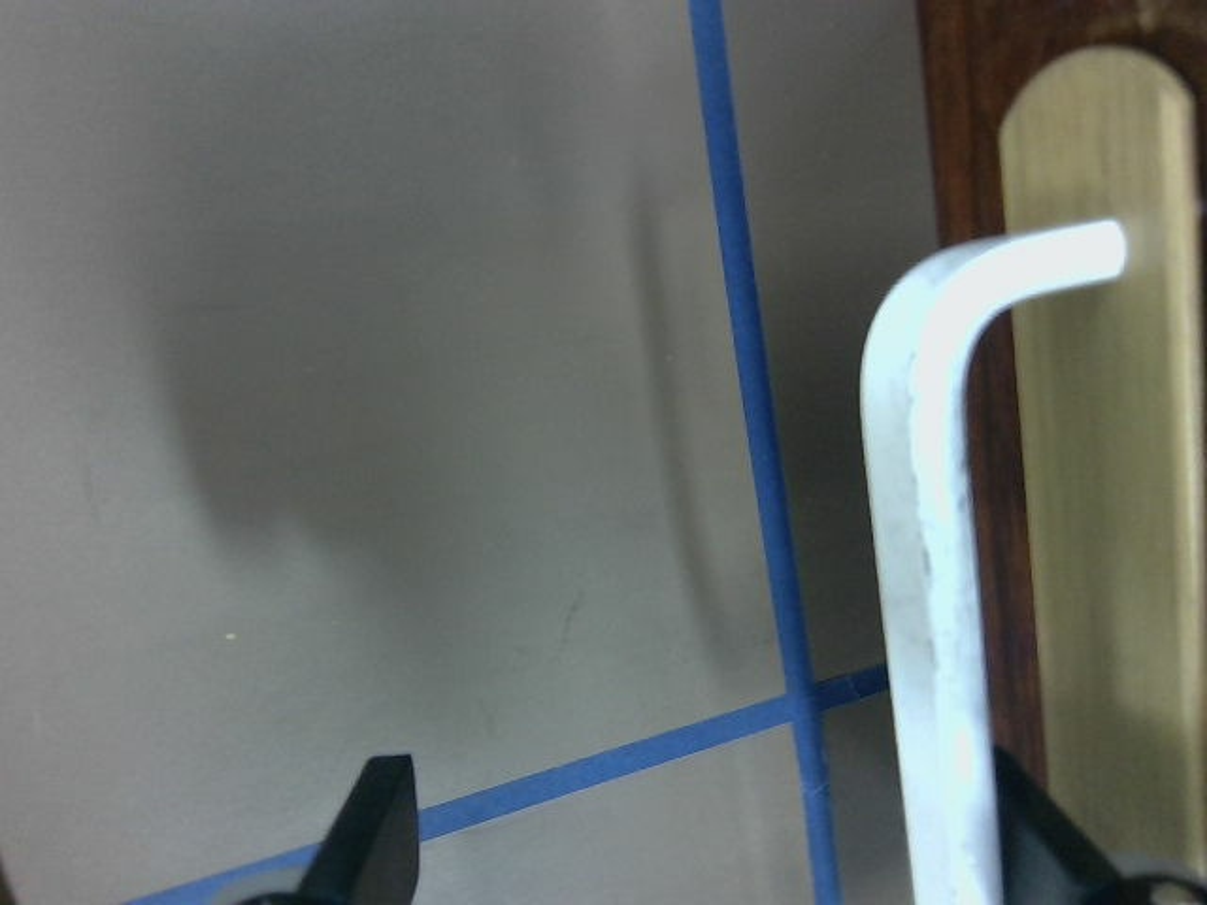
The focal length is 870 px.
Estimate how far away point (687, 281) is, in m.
0.257
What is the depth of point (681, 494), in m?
0.266
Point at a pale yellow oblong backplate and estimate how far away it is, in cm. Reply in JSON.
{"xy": [1096, 140], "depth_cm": 12.4}
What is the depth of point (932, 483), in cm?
11.7
